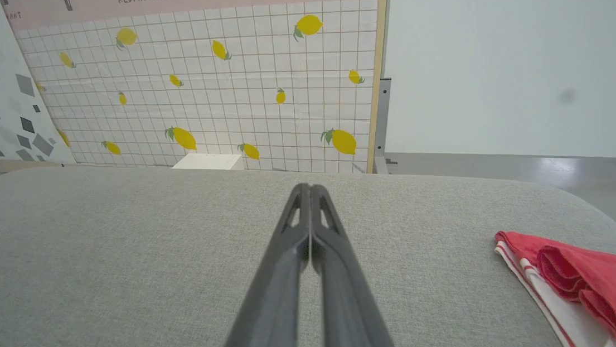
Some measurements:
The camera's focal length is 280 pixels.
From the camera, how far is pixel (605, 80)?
0.854 m
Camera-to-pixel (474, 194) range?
0.387 m
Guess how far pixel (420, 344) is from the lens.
0.211 m
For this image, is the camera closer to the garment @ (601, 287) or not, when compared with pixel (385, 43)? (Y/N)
Y
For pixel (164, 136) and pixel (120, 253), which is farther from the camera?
Pixel (164, 136)
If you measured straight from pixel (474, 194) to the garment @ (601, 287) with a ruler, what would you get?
0.197 m
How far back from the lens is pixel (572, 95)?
0.895 m
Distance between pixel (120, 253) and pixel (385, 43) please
0.924 m
